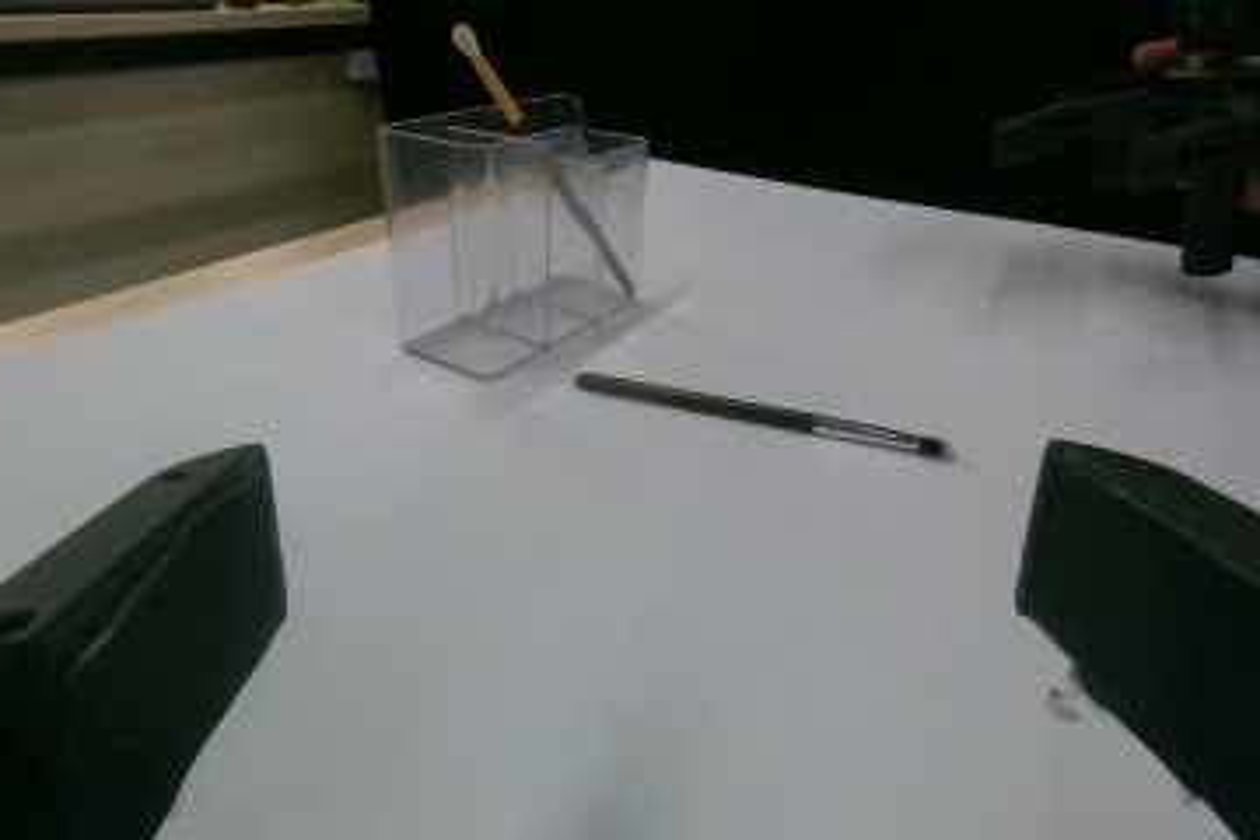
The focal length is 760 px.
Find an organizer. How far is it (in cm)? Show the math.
Position in the image: (516, 201)
Opposite edges: (510, 128), (534, 354)
Size in pixels = sqrt((534 - 510)**2 + (354 - 128)**2) = 227 px
Physical size ~ 10.0 cm
Distance from the camera = focal length * physical size / size in pixels = 760 * 10.0 / 227 = 33.5 cm
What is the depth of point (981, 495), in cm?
27.0
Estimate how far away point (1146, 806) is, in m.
0.168
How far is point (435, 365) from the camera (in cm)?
34.5
